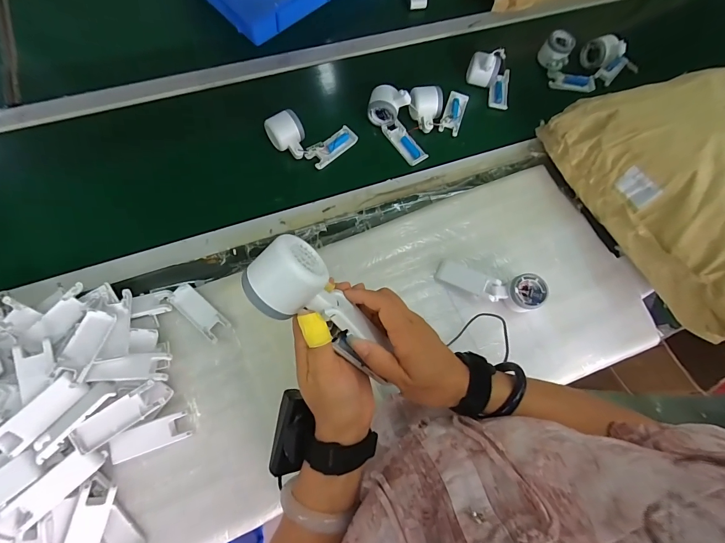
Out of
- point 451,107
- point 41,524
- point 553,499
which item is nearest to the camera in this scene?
point 553,499

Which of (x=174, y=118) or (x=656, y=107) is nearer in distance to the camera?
(x=656, y=107)

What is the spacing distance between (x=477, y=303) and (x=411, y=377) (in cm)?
34.5

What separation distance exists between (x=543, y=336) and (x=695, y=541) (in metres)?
0.441

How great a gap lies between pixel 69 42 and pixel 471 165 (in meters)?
0.813

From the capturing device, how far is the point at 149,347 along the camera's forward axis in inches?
19.64

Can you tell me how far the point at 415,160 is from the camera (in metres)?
0.658

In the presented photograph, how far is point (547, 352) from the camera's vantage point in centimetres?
59.2

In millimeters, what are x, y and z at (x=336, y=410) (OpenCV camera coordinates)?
(-21, 114, 280)

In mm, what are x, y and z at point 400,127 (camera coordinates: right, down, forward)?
(76, -284, 674)

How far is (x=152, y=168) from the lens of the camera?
2.349 feet

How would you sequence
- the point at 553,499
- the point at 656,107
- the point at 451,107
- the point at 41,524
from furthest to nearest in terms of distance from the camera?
1. the point at 451,107
2. the point at 656,107
3. the point at 41,524
4. the point at 553,499

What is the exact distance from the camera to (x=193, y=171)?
755mm

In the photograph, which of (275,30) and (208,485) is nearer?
(208,485)

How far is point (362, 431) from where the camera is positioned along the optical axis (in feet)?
0.961

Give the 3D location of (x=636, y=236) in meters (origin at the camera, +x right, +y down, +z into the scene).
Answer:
(0.439, -0.056, 0.547)

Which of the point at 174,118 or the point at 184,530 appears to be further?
the point at 174,118

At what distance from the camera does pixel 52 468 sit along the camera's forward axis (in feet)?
1.396

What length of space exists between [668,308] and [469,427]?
0.503 meters

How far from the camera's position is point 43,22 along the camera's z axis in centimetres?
66.3

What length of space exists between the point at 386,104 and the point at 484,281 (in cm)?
37.3

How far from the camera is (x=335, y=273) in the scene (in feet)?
1.913

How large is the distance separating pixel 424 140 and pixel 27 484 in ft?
2.595
